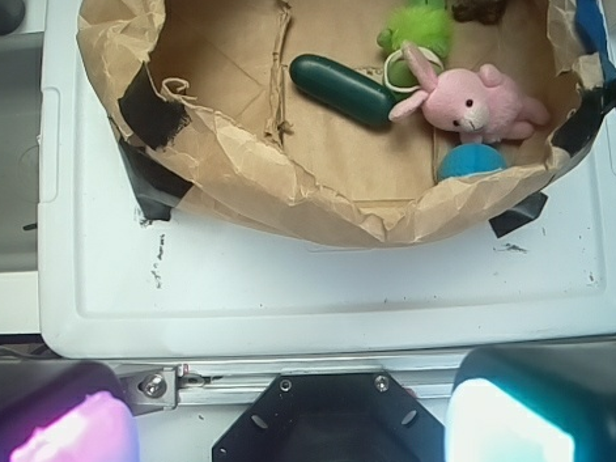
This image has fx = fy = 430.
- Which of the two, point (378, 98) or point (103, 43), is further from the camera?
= point (378, 98)
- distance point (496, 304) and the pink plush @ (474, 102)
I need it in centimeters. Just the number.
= 12.9
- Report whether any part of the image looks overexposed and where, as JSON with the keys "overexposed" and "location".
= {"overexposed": true, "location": "the glowing areas at the bottom left and bottom right"}
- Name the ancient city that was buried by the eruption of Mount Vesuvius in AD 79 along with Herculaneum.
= Pompeii
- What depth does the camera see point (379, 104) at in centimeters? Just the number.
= 27.0
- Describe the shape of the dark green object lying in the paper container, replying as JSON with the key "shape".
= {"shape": "elongated cylinder with rounded ends"}
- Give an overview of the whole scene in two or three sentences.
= A crumpled brown paper container, held with black tape, sits on a white plastic surface. Inside it are a pink stuffed rabbit, a smooth dark green object, a fuzzy lime green item and a blue rounded object. Parts of the robot's gripper, with brightly glowing pink and cyan areas, show along the bottom edge.
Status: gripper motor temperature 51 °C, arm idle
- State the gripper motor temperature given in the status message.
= The gripper motor temperature is 51 °C.
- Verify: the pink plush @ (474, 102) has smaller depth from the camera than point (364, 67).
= Yes
